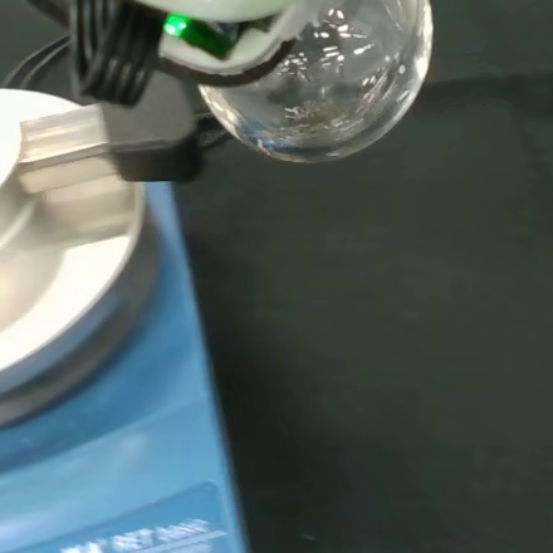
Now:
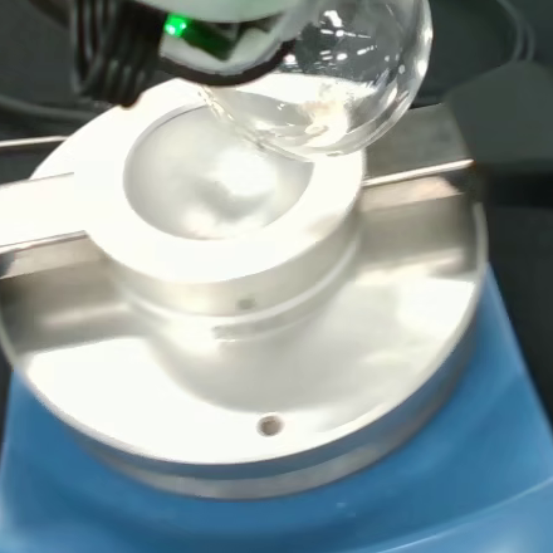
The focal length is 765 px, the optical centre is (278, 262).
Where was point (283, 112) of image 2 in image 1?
moved
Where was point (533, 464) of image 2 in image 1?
[185, 387]
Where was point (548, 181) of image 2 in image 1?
[170, 156]
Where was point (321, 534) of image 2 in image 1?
[2, 462]
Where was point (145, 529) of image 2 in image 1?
out of view
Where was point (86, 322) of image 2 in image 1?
out of view
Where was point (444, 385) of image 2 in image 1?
[109, 330]
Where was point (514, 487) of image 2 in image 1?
[167, 406]
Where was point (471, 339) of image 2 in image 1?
[143, 295]
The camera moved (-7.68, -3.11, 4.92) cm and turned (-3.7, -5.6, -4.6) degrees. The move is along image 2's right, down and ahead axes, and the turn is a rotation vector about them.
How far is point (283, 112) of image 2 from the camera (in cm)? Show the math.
Match in image 1: it moved, so can't triangulate
Depth ≈ 15.7 cm
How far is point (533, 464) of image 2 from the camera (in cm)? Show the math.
Match in image 1: (185, 387)
Lens distortion: small
Without the rotation = (185, 387) rotated by (3.7, 5.6, 4.6) degrees = (253, 331)
Shift in x = 253 - 533 = -280 px
Pixels from centre = 253 - 278 = -25 px
Depth = (focal length × move right - pixels from centre × move ahead) / shift = (765 × (-7.68) - (-25) × 4.92) / (-280) = (-5875.2 - (-123)) / (-280) = -5752.2 / (-280) = 20.5 cm
